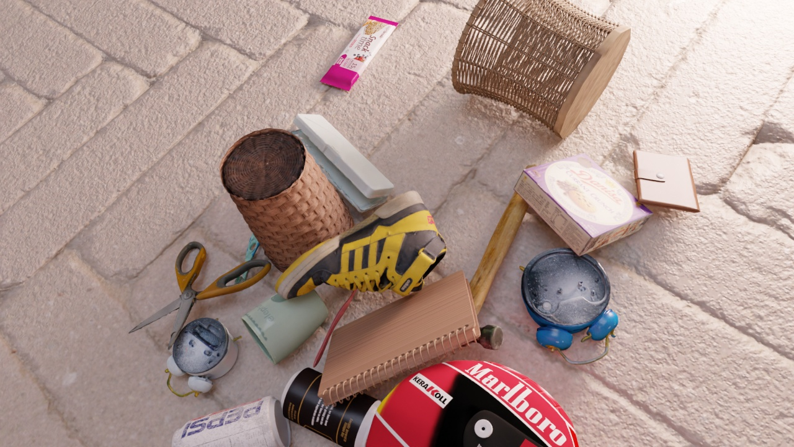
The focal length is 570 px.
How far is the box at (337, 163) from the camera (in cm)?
93.5
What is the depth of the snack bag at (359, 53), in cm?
112.2
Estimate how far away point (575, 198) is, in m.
0.811
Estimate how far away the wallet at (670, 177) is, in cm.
85.7
